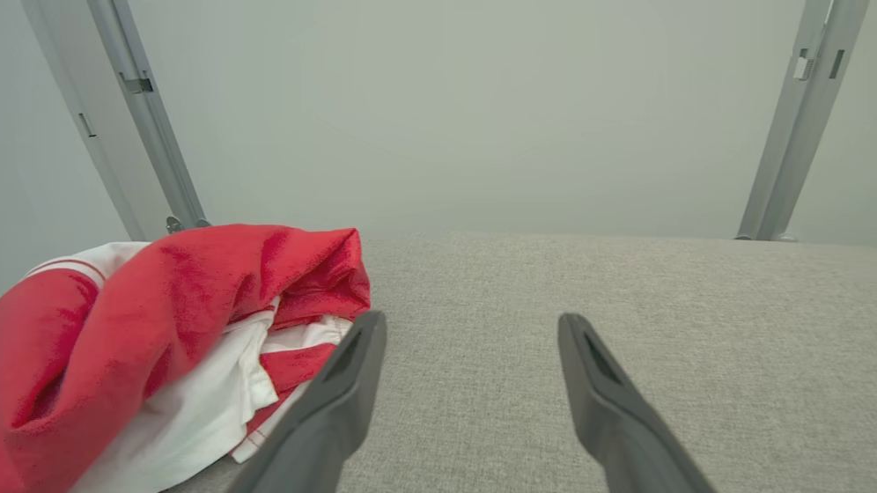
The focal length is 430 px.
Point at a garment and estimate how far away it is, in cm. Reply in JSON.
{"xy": [120, 377], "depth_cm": 15.7}
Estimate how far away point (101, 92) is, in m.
0.660
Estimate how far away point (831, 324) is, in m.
0.268
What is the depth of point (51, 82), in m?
0.572
